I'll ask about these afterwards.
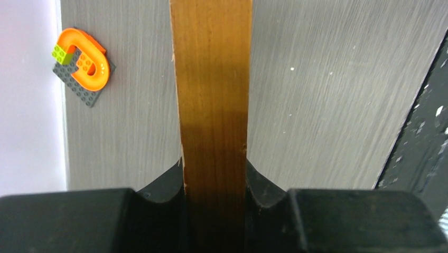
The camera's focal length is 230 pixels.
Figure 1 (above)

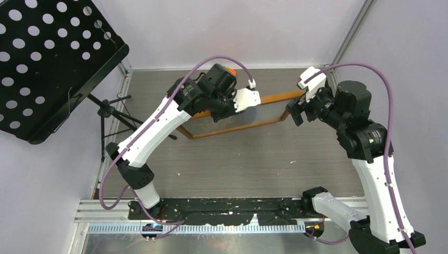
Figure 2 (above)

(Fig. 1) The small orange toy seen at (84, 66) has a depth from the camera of 19.0 in.
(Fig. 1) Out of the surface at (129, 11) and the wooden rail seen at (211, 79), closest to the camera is the wooden rail seen at (211, 79).
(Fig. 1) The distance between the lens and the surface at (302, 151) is 16.7 in.
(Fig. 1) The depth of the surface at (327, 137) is 15.9 in.
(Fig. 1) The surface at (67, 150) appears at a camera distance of 24.0 in.
